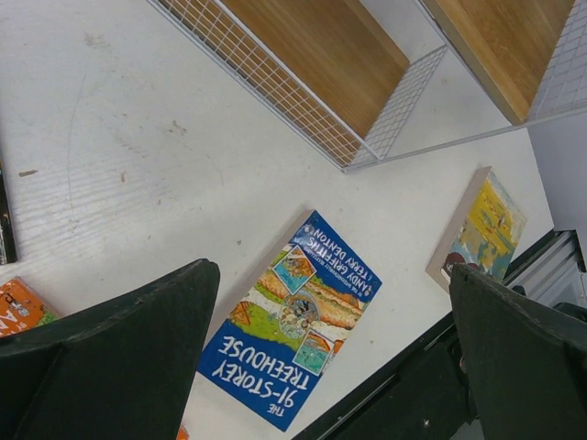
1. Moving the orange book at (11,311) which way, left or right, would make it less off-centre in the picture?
right
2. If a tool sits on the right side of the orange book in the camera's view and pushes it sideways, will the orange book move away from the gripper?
yes
